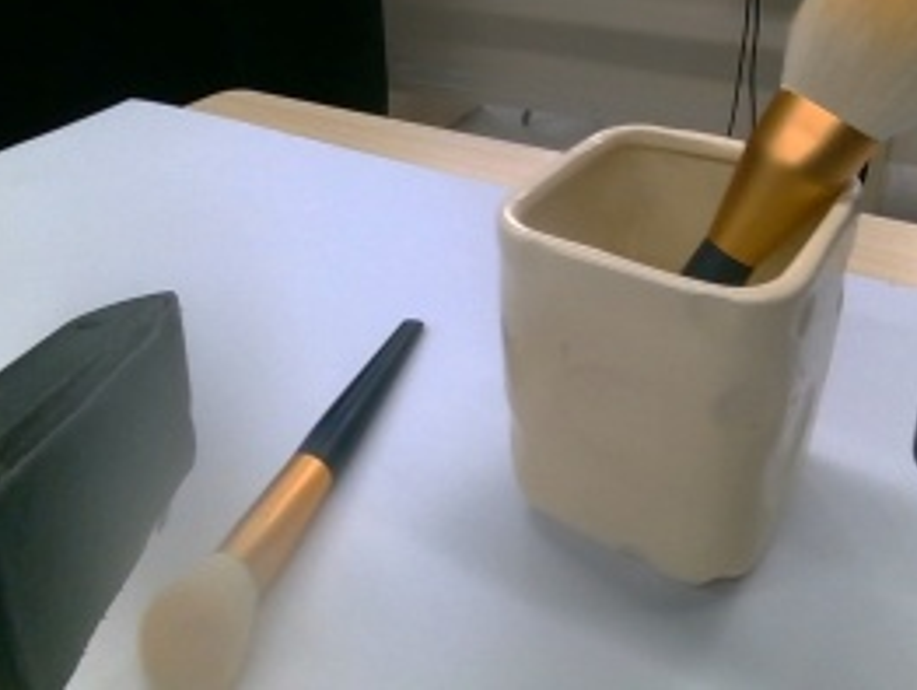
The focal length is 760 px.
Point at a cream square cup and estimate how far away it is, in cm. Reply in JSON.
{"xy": [663, 366], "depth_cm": 18.0}
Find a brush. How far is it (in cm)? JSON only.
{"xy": [911, 5], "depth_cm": 17.2}
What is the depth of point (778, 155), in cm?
19.8
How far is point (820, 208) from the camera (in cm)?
19.9
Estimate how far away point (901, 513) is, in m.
0.241
